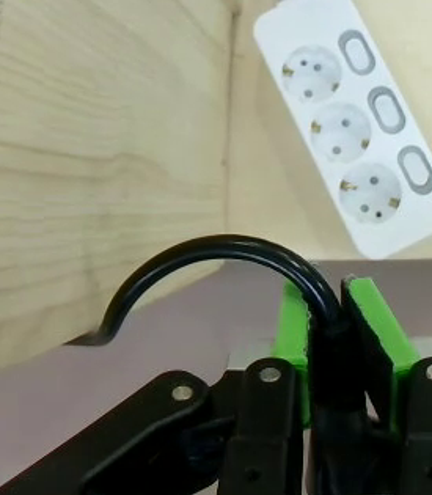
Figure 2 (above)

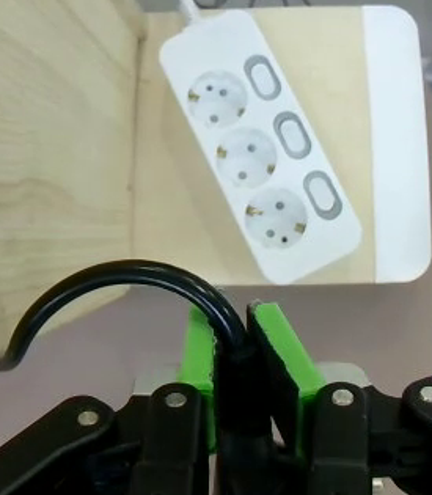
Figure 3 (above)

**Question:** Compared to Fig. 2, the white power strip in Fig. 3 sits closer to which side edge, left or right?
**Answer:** Left

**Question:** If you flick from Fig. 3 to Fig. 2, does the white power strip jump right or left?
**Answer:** Right

